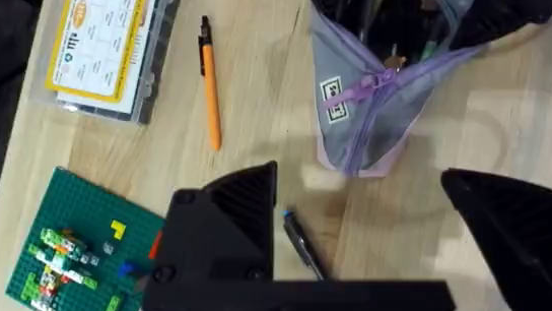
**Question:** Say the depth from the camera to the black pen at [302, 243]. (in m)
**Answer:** roughly 0.364 m

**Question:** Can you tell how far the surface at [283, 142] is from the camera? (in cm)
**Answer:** roughly 38.4 cm

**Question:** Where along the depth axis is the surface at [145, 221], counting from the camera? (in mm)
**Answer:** roughly 404 mm

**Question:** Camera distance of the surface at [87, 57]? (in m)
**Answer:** roughly 0.393 m

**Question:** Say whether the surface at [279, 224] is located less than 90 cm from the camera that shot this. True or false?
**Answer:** true

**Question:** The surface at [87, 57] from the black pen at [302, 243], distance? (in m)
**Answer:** roughly 0.298 m

